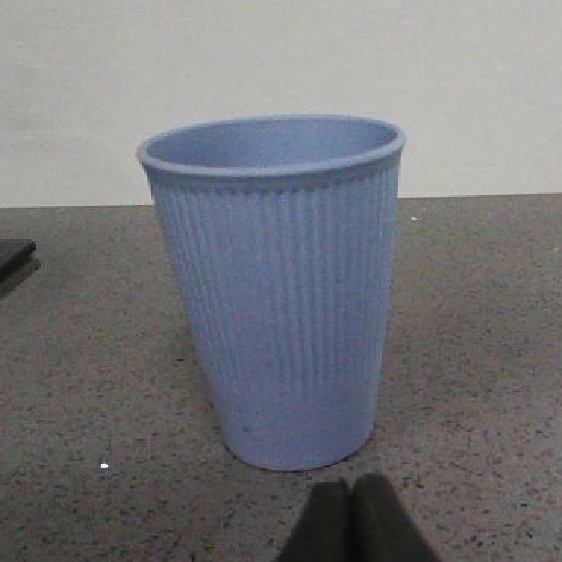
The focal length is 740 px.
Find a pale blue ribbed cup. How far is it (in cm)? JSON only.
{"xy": [277, 205], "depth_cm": 20.2}
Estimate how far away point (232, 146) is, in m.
0.265
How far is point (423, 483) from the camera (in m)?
0.247
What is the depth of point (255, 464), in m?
0.256
